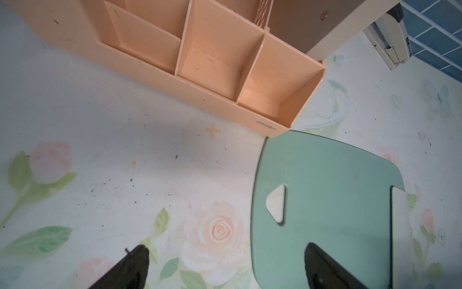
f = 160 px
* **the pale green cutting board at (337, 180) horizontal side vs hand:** right
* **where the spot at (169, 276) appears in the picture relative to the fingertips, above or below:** below
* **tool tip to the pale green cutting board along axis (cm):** 18.0
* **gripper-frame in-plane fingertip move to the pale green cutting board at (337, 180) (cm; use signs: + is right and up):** 20.3, -9.1
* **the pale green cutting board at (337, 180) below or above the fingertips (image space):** above
